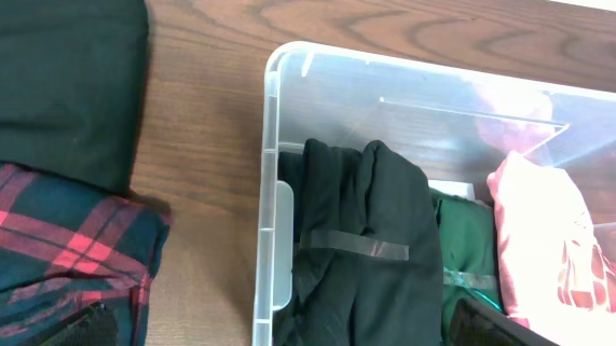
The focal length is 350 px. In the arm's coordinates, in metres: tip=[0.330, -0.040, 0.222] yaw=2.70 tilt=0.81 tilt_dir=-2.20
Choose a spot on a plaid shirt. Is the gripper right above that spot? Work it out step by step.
Plaid shirt: pixel (26, 259)
Spot straight below the gripper: (223, 315)
Offset right in the image ≈ -0.146 m
Offset up in the image ≈ 0.036 m
Image right, in the arm's axes = (cos(yaw), sin(yaw)) = (cos(2.70), sin(2.70)) = (-0.904, 0.427)
Image up, in the arm's axes = (-sin(yaw), cos(yaw)) = (-0.427, -0.904)
Move = offset right · image right + offset up · image up = -0.146 · (-0.904, 0.427) + 0.036 · (-0.427, -0.904) = (0.117, -0.095) m
Target = tip + move = (0.330, -0.040) + (0.117, -0.095) = (0.447, -0.135) m
Distance to move = √(0.117² + (-0.095)²) = 0.151 m
Lined up (within 0.02 m)? 0.151 ≥ 0.02, so no
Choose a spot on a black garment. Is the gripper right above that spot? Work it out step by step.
Black garment: pixel (37, 74)
Spot straight below the gripper: (223, 315)
Offset right in the image ≈ -0.171 m
Offset up in the image ≈ 0.189 m
Image right, in the arm's axes = (cos(yaw), sin(yaw)) = (cos(2.70), sin(2.70)) = (-0.904, 0.427)
Image up, in the arm's axes = (-sin(yaw), cos(yaw)) = (-0.427, -0.904)
Move = offset right · image right + offset up · image up = -0.171 · (-0.904, 0.427) + 0.189 · (-0.427, -0.904) = (0.074, -0.244) m
Target = tip + move = (0.330, -0.040) + (0.074, -0.244) = (0.404, -0.284) m
Distance to move = √(0.074² + (-0.244)²) = 0.255 m
Lined up (within 0.02 m)? 0.255 ≥ 0.02, so no
